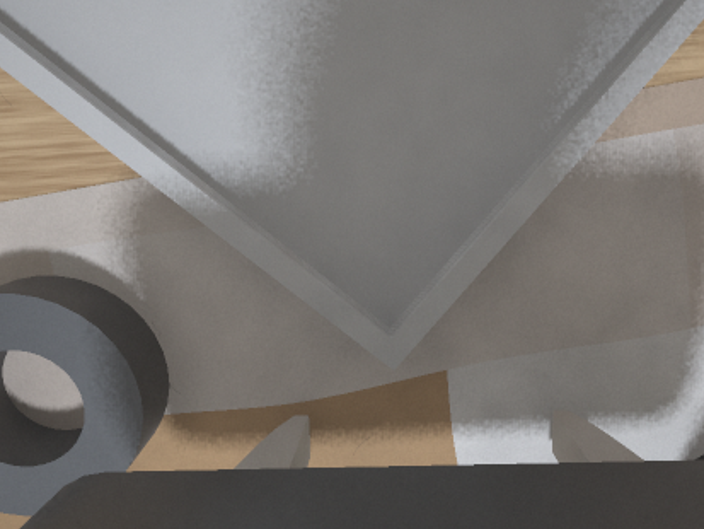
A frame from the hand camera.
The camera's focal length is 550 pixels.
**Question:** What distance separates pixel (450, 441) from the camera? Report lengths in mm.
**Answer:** 167

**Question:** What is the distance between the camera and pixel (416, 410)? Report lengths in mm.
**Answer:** 165

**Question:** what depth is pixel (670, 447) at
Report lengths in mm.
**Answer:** 165

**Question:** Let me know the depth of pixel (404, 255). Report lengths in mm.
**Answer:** 152

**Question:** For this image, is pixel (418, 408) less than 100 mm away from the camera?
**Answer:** No.

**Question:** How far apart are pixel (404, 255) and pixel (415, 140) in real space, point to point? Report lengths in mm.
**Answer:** 31

